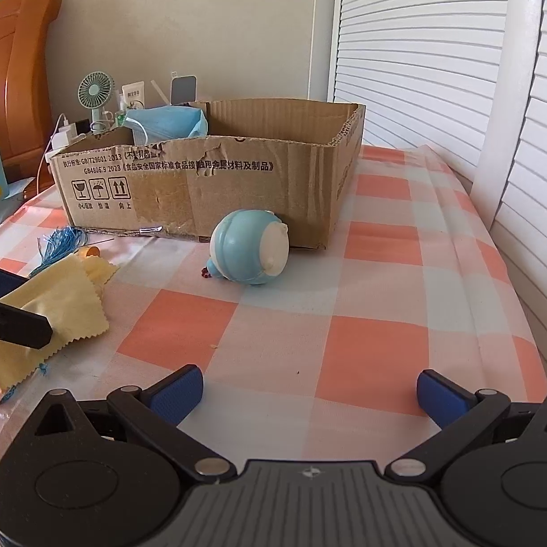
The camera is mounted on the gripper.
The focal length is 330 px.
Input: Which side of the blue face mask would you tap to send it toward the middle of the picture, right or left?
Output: left
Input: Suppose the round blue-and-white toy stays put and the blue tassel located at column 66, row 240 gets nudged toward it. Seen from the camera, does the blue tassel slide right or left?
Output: right
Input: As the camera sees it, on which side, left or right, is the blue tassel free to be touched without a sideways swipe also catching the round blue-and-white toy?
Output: left
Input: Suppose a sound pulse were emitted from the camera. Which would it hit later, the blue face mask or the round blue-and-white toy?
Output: the blue face mask
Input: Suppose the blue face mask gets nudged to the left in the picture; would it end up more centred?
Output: no
